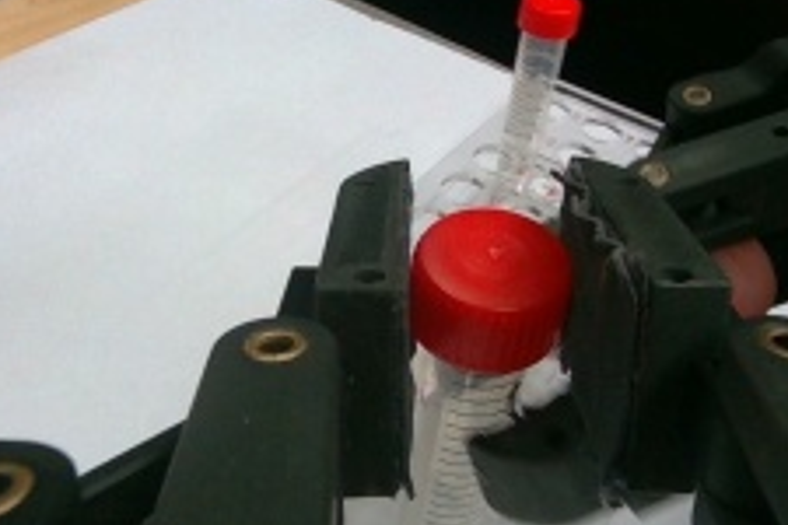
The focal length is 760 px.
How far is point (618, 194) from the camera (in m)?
0.095
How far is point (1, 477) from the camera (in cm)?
5.8
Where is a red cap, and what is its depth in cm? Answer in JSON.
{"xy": [492, 264], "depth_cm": 10.9}
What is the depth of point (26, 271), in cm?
31.1
